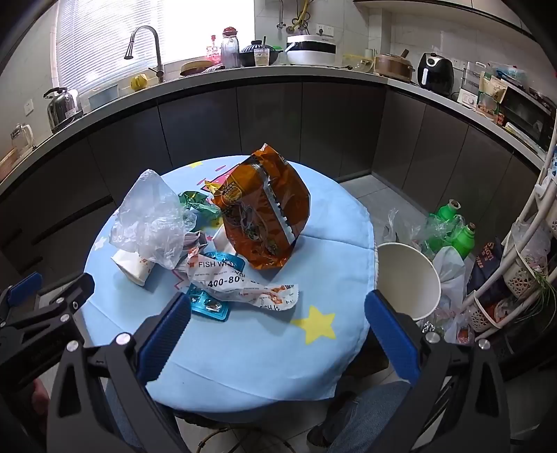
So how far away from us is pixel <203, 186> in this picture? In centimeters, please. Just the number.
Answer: 45.5
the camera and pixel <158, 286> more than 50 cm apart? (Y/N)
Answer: N.
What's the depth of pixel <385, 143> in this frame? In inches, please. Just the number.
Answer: 51.8
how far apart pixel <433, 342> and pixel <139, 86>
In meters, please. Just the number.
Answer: 1.425
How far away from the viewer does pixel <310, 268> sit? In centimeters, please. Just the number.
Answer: 30.0
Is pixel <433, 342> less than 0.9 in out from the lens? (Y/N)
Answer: N.
